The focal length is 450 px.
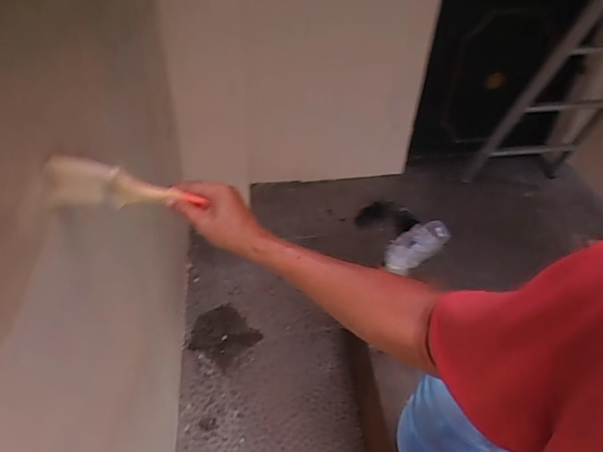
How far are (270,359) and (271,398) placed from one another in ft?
0.47

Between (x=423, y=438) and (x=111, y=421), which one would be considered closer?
(x=423, y=438)

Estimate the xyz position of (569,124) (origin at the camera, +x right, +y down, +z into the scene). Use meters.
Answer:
(1.209, -0.460, 2.036)

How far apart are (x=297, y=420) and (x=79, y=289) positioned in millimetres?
787

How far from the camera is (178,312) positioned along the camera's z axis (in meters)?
1.68

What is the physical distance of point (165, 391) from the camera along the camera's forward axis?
4.939 feet

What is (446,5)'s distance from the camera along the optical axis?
5.746 feet

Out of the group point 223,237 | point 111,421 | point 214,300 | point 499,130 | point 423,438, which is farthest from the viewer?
point 499,130

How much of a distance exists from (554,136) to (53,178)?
2138 millimetres

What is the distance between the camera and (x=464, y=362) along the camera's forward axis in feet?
1.13

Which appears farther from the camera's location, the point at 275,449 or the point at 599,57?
the point at 599,57

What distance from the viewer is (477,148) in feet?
7.19

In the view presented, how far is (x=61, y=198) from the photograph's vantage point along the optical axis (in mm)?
570

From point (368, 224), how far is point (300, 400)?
0.86 metres

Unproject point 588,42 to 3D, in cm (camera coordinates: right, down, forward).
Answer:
(108.3, -69.2, 170.5)

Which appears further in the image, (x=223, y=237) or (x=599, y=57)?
(x=599, y=57)

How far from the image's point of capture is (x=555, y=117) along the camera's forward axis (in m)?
1.99

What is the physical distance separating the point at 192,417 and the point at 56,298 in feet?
1.80

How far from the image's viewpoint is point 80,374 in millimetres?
1343

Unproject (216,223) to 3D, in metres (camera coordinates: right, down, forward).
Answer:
(-0.107, -0.003, 0.566)

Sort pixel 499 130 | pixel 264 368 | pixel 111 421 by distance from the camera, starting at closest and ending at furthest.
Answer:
1. pixel 111 421
2. pixel 264 368
3. pixel 499 130

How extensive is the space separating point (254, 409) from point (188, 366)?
0.889ft

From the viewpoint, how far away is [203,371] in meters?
1.53
